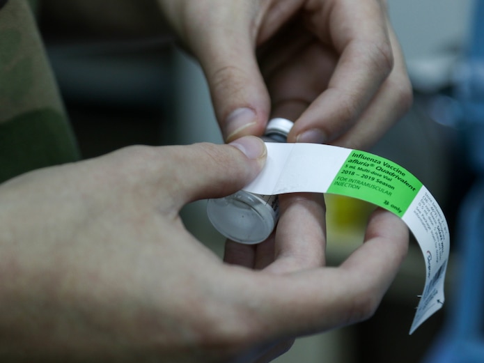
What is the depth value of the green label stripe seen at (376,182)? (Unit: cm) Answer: 29.2 centimetres
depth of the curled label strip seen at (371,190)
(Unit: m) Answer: 0.291 metres
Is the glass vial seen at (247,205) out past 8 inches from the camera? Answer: yes
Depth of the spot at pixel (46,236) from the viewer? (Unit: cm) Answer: 23.9 centimetres
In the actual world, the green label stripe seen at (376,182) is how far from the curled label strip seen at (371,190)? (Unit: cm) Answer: 0.3 centimetres
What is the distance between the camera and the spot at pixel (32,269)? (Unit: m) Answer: 0.236 metres
